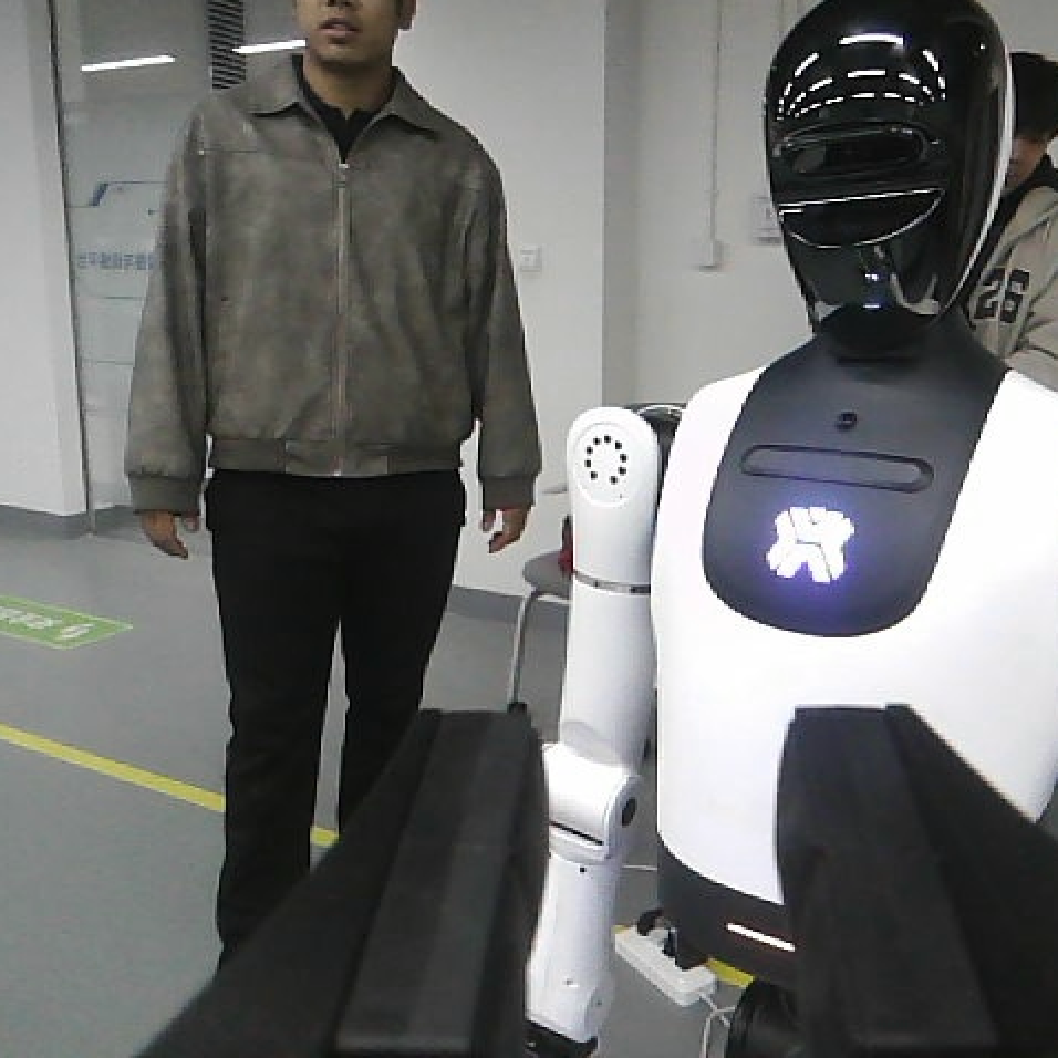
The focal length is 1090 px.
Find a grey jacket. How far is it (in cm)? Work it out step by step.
Position in the image: (335, 328)
Edges: (149, 290), (514, 284)
Size in the image = √((514 - 149)² + (290 - 284)²) = 365 px
Actual size ≈ 57.6 cm
Depth = focal length × actual size / size in the image = 1090 × 57.6 / 365 = 172.0 cm
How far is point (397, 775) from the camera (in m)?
0.101
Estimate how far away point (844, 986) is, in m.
0.076
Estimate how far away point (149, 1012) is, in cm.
191.4
